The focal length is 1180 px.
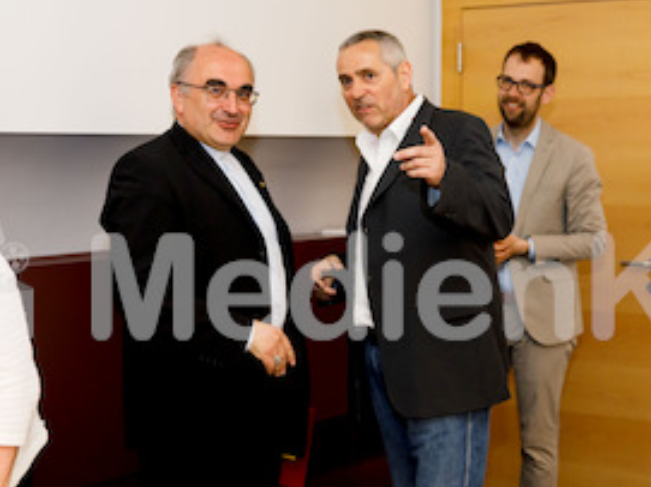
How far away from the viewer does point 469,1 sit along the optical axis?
5.12 metres

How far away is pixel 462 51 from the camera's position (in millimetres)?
5155

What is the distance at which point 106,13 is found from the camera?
367 centimetres

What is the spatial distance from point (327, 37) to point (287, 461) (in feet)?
6.22

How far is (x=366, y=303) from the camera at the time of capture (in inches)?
117

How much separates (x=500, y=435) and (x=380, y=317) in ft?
7.70

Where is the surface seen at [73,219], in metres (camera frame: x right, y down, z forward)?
(-0.84, -0.08, 4.06)

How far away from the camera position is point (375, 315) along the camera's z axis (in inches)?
115

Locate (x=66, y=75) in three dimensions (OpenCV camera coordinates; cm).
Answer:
(-75, -49, 357)

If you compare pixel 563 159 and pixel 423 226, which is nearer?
pixel 423 226

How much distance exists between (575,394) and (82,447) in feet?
6.90

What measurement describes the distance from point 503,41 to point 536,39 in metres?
0.16

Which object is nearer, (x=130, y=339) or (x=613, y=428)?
(x=130, y=339)

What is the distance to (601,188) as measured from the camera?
440cm

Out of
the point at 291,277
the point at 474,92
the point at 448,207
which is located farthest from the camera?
the point at 474,92

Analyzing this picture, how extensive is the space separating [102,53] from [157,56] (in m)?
0.23

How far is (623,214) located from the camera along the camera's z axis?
185 inches

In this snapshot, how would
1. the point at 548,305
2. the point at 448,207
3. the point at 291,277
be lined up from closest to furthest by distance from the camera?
the point at 448,207
the point at 291,277
the point at 548,305

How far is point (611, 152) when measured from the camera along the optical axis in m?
4.72

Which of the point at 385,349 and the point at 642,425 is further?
the point at 642,425

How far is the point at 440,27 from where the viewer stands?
17.2 ft

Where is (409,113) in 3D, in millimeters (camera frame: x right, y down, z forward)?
(206, -316, 2891)

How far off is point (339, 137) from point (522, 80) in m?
1.17
